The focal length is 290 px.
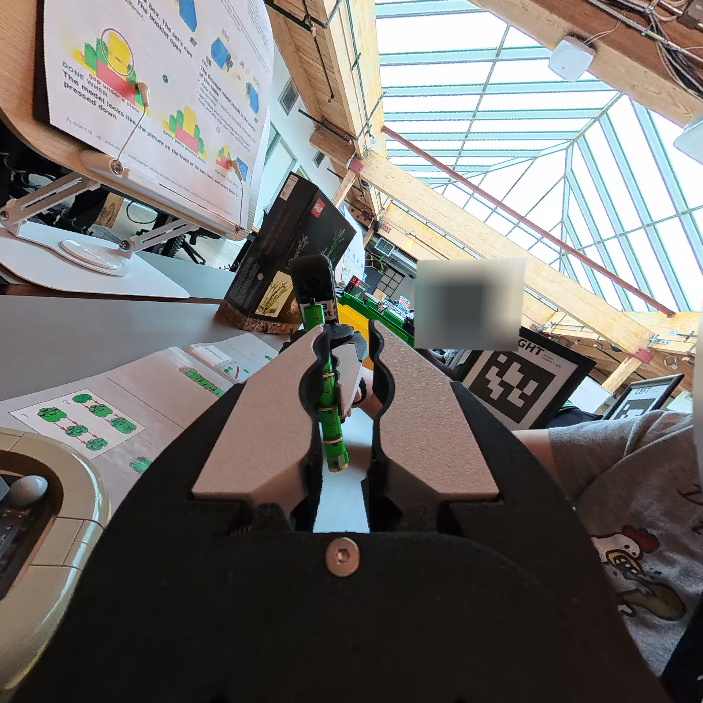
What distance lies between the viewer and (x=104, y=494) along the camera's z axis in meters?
0.12

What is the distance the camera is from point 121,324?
1.035 feet

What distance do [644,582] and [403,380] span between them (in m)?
0.41

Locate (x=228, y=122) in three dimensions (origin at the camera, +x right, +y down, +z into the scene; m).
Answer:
(-0.166, -0.309, 0.398)

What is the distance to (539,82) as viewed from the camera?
4.16 meters

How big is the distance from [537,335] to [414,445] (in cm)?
81.3

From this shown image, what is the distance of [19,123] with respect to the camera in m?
0.21

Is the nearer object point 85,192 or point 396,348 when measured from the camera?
point 396,348

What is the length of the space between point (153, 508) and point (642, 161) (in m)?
6.84

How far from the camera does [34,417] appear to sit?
0.18 meters

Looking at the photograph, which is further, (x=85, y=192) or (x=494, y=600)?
(x=85, y=192)

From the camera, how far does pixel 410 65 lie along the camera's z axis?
4.75 metres

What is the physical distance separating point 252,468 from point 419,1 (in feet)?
19.62

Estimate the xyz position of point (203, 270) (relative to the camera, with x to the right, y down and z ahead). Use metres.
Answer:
(-0.344, -0.188, 0.685)

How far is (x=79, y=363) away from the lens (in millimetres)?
238

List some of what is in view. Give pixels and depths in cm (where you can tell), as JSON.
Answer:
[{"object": "stand", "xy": [121, 167], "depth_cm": 26.8}, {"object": "black set box", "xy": [289, 258]}, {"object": "stalk", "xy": [330, 418], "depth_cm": 23.2}]

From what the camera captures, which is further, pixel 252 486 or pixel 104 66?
pixel 104 66

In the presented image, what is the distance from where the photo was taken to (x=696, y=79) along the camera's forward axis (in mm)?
1720
